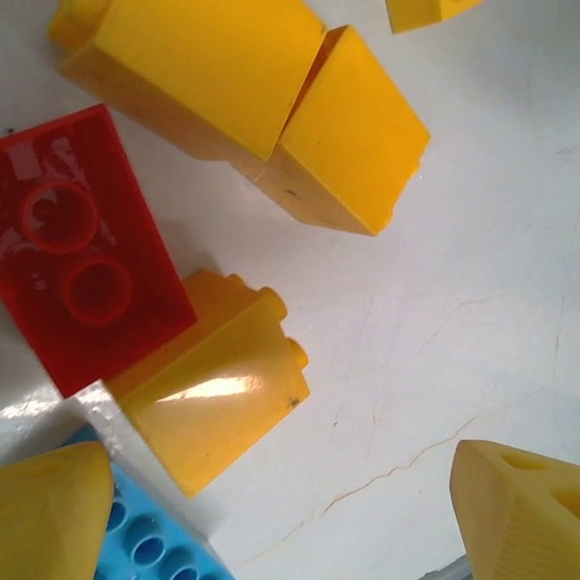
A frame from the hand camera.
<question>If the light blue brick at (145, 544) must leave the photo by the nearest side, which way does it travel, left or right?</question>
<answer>Left.</answer>
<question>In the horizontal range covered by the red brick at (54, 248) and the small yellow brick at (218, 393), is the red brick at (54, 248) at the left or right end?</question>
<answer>Left.</answer>
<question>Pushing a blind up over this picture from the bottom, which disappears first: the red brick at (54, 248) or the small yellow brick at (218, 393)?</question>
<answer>The small yellow brick.</answer>
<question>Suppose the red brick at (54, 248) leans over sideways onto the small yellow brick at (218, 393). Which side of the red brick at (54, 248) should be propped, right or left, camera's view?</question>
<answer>Right.</answer>
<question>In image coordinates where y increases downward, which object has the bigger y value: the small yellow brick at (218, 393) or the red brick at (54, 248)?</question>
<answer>The small yellow brick.</answer>
